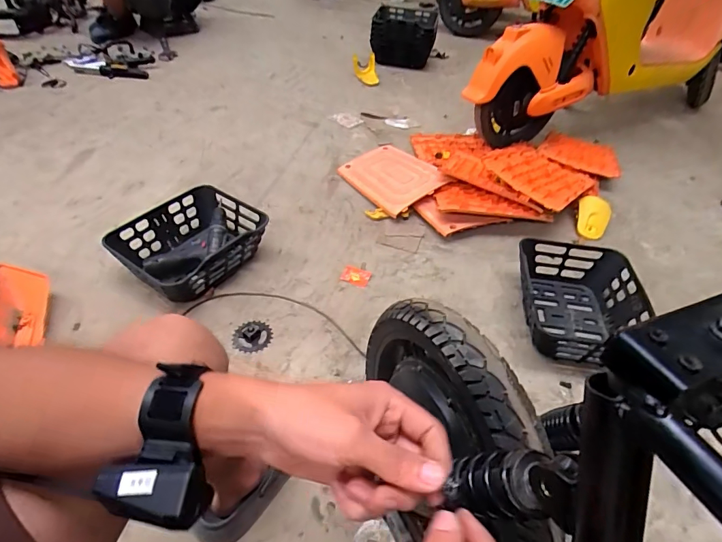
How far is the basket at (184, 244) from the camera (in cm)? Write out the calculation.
Opposite edges: (136, 277), (259, 209)
Real size ≈ 35.8 cm
Size in the image = √((259 - 136)² + (277 - 209)²) = 141 px
Focal length ≈ 430 px
Depth = focal length · real size / size in the image = 430 · 35.8 / 141 = 109.2 cm
